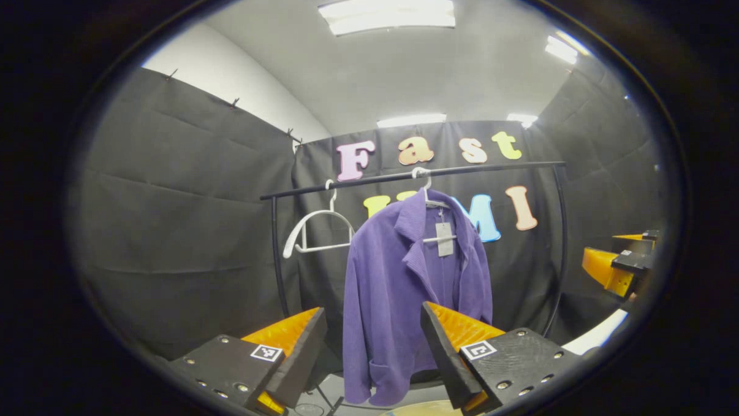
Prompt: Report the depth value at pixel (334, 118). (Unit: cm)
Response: Roughly 284.8 centimetres from the viewpoint.

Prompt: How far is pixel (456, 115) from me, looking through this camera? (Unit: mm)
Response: The depth is 2453 millimetres.

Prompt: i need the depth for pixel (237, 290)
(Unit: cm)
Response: I'd say 76.7 centimetres.

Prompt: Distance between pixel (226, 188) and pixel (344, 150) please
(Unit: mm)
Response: Close to 898 millimetres.

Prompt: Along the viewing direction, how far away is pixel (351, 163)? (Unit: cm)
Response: It's about 137.8 centimetres away.

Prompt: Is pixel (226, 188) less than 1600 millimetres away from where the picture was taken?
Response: Yep

